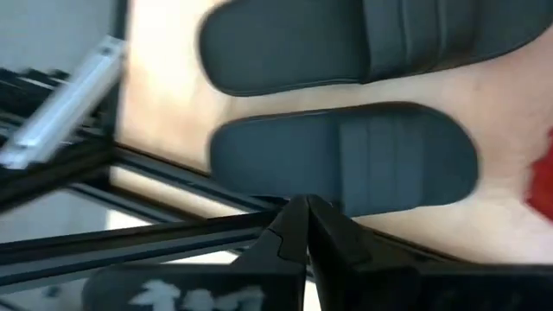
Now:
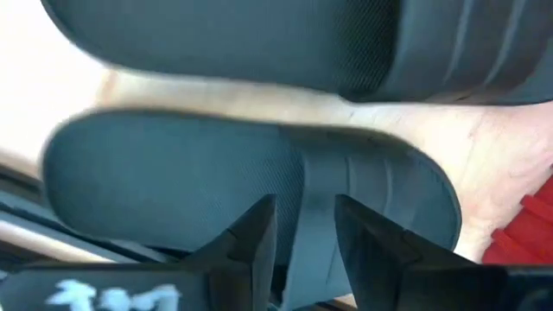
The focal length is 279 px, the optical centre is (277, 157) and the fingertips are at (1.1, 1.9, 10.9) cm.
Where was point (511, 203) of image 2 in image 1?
[539, 136]
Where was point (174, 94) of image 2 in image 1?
[267, 105]
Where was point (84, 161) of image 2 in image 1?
[230, 153]
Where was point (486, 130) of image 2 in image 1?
[489, 81]
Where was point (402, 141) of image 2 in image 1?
[415, 104]
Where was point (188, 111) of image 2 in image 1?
[276, 113]
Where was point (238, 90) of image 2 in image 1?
[303, 94]
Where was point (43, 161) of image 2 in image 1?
[207, 157]
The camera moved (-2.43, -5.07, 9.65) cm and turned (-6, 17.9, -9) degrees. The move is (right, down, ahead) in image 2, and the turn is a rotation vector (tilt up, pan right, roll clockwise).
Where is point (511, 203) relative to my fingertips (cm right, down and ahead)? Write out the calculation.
Match in image 1: (539, 136)
Lens distortion: small
With the camera's turn undone = (539, 136) rotated by (6, -17.9, 9) degrees = (412, 141)
Disparity in x = 412 - 511 = -99 px
Pixels from centre = 412 - 277 = 135 px
Depth = (focal length × move right - pixels from centre × move ahead) / disparity = (279 × (-2.43) - 135 × 9.65) / (-99) = (-677.97 - 1302.75) / (-99) = -1980.72 / (-99) = 20.0 cm
Right of the camera ≈ 17.1 cm
Down from the camera ≈ 3.4 cm
Offset = (right, down, depth) - fingertips = (17.1, 3.4, 20.0) - (1.1, 1.9, 10.9) = (16.0, 1.5, 9.1) cm
Is that point where the fingertips would close? no
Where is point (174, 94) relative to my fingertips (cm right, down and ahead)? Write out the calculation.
Match in image 1: (267, 105)
Lens distortion: small
With the camera's turn undone = (267, 105) rotated by (6, -17.9, 9) degrees = (186, 62)
Disparity in y = 62 - 94 = -32 px
Pixels from centre = 62 - 157 = -95 px
Depth = (focal length × move down - pixels from centre × move ahead) / disparity = (279 × (-5.07) - (-95) × 9.65) / (-32) = (-1414.53 - (-916.75)) / (-32) = -497.78 / (-32) = 15.6 cm
Right of the camera = (x - centre x) × depth / focal length = (174 - 277) × 15.6 / 279 = -5.8 cm
Down from the camera = (y - centre y) × depth / focal length = (94 - 157) × 15.6 / 279 = -3.5 cm
Offset = (right, down, depth) - fingertips = (-5.8, -3.5, 15.6) - (1.1, 1.9, 10.9) = (-6.9, -5.4, 4.7) cm
Is that point where the fingertips would close? no
